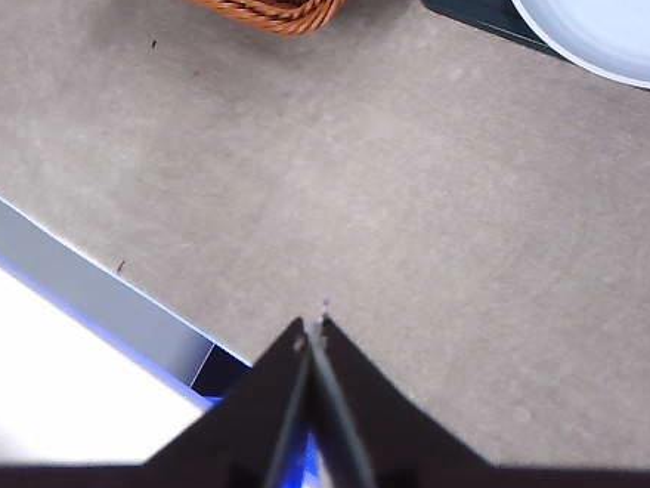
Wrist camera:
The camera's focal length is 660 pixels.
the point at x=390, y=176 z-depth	40 cm
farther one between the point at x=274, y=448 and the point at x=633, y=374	the point at x=633, y=374
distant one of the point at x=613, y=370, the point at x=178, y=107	the point at x=178, y=107
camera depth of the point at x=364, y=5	42 cm
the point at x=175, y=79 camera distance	46 cm
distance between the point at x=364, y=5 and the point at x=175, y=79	14 cm
